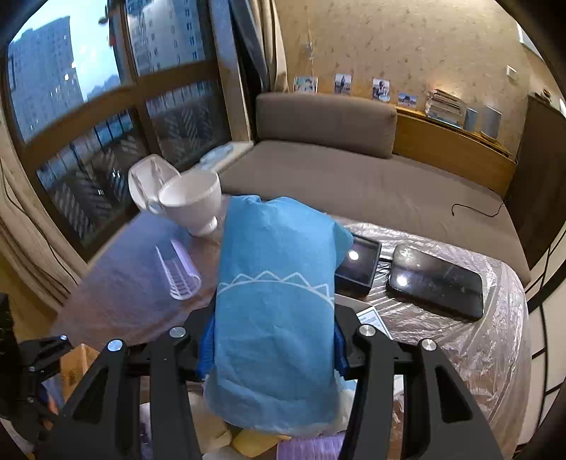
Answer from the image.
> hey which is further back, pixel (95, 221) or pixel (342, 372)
I'd go with pixel (95, 221).
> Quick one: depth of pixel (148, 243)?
The depth is 29.6 cm.
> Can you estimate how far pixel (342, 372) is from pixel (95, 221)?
~135.1 cm
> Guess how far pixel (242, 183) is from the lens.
That's 108.2 cm.
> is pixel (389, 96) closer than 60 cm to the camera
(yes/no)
no
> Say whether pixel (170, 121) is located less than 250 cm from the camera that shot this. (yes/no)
yes
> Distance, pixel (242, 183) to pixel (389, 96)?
Around 113.1 cm.
